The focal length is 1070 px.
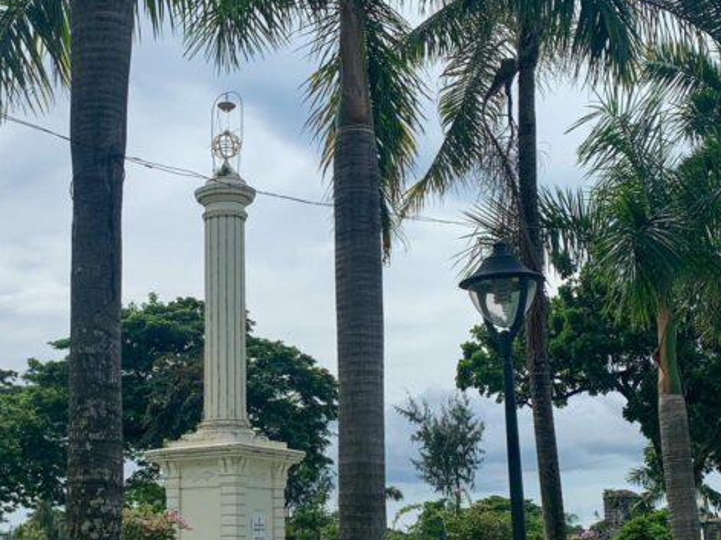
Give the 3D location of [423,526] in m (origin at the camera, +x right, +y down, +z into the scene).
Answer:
(2.39, 9.97, 41.52)

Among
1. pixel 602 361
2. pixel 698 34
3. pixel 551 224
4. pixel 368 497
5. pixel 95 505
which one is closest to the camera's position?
pixel 95 505

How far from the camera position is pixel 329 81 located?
11112mm

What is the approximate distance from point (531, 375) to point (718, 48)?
4217 millimetres

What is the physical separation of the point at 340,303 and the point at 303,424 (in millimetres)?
34015

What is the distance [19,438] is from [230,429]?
73.1ft

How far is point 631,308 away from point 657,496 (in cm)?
3160

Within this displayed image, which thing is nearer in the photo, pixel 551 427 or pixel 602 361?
pixel 551 427

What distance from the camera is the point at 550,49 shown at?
1260cm

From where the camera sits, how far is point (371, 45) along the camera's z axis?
1054 centimetres

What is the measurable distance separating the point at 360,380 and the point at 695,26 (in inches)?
257

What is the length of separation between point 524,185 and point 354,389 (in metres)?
6.04

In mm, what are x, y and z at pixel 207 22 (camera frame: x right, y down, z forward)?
(-1406, -2255, 9803)

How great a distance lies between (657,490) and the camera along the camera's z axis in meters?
43.2

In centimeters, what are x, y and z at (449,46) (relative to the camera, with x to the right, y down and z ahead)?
(97, -252, 1250)

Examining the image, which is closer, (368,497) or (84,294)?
(84,294)

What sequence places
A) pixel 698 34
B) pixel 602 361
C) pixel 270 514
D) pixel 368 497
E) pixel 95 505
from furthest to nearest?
pixel 602 361, pixel 270 514, pixel 698 34, pixel 368 497, pixel 95 505

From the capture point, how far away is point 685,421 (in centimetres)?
1502

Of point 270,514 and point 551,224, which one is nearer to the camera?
point 551,224

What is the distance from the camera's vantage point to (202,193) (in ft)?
72.8

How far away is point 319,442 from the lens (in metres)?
42.5

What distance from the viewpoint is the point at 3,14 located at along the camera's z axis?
809cm

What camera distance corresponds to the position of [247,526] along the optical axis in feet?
64.3
